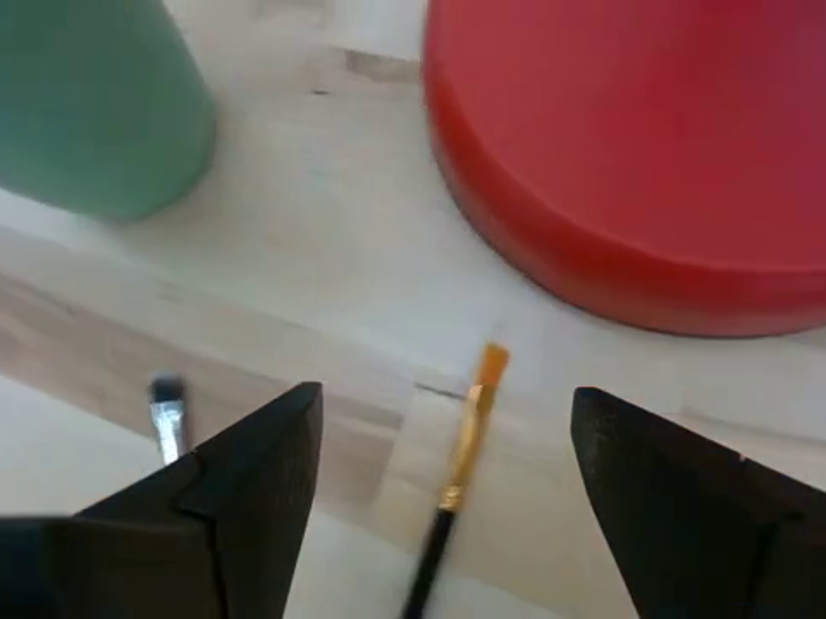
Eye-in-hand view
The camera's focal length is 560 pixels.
| end effector tip to the green cup at (x=36, y=91) distance | 10.8 centimeters |
| hand lateral shift for the thin brush at (x=494, y=358) | 1.4 centimeters to the right |
| the thin brush at (x=494, y=358) camera distance | 14.6 centimeters |
